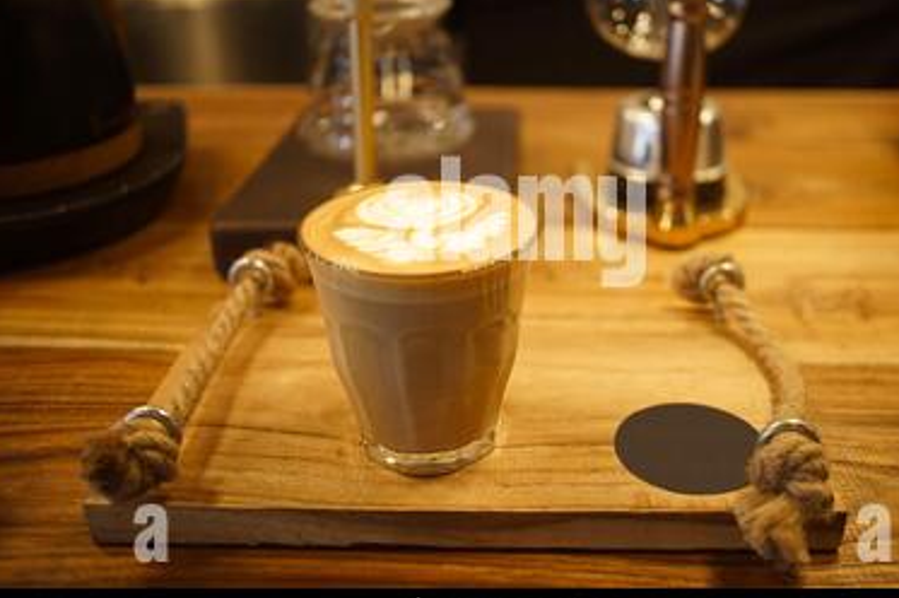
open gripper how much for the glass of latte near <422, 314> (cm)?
6.8 cm
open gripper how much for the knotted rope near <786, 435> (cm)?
1.8 cm
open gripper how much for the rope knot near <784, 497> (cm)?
2.9 cm
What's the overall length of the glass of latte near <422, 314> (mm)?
101 mm
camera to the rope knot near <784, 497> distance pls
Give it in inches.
17.6 in
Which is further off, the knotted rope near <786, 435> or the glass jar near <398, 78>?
the glass jar
